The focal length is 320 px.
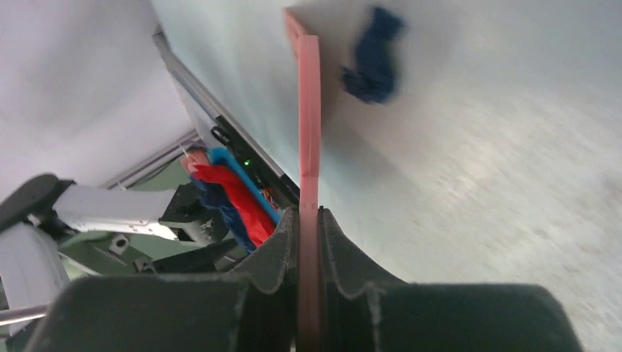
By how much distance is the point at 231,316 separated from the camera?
1.21 inches

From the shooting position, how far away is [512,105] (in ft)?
0.39

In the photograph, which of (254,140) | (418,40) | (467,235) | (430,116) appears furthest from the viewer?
(254,140)

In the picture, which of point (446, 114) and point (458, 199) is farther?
point (458, 199)

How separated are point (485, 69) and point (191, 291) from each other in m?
0.13

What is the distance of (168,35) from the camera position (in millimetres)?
464

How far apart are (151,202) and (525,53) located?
0.46m

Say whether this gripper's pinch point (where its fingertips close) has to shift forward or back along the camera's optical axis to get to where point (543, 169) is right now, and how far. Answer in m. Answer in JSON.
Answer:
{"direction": "back", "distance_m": 0.025}

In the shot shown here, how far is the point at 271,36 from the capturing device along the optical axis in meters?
0.23

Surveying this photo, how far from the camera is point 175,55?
0.53 m

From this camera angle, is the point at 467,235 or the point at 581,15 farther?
the point at 467,235

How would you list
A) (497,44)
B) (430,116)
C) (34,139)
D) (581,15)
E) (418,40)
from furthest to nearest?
(34,139) > (430,116) > (418,40) > (497,44) > (581,15)

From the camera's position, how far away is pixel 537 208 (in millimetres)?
137

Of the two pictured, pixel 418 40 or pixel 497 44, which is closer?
pixel 497 44

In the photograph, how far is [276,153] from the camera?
1.275ft

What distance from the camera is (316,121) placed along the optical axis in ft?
0.48

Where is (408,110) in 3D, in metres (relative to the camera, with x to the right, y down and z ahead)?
(0.049, -0.034, 0.165)

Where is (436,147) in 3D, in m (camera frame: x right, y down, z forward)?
(0.064, -0.015, 0.165)

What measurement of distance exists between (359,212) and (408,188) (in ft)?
0.30

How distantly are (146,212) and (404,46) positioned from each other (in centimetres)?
41.4

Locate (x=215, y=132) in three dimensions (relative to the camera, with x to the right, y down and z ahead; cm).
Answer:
(-16.2, -7.2, 51.9)

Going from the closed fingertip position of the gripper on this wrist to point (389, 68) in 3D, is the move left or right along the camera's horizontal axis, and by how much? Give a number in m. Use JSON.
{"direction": "right", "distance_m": 0.039}

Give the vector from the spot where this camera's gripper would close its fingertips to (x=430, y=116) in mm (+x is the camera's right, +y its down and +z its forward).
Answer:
(59, -46, 6)

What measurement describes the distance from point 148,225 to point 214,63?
238 mm

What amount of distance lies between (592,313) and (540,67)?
12.4 centimetres

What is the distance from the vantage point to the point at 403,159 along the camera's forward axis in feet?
0.63

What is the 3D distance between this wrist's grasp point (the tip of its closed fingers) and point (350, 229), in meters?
0.20
